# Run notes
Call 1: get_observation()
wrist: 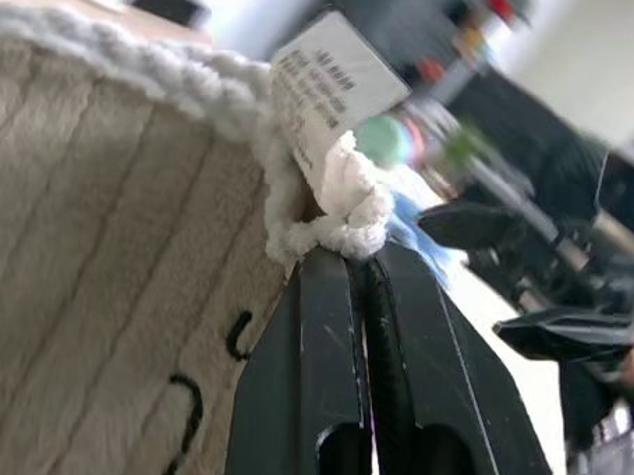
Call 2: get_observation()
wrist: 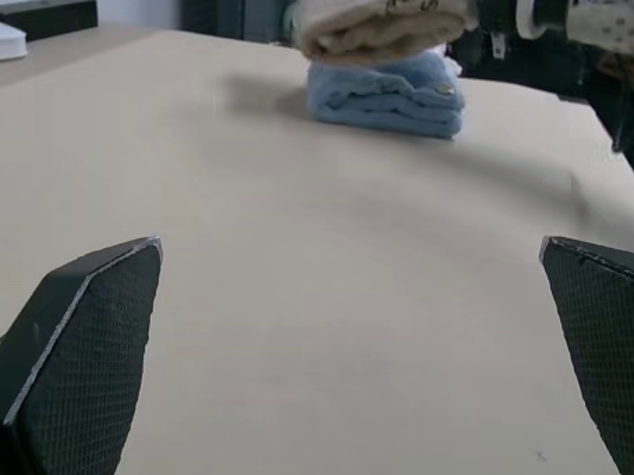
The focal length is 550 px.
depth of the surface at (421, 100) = 50.7 centimeters.
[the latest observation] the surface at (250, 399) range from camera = 21.4 centimeters.
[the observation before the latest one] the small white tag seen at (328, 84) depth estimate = 9.2 centimeters.
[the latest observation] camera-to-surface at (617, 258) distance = 8.3 centimeters.
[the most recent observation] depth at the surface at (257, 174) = 39.6 centimeters.
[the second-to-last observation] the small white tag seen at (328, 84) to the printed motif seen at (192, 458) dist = 7.3 centimeters.
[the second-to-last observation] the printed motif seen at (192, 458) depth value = 10.4 centimeters.
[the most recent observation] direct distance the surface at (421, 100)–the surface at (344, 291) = 28.6 centimeters.
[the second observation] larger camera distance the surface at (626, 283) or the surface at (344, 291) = The surface at (344, 291).
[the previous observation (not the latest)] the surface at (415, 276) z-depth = 7.9 centimeters.
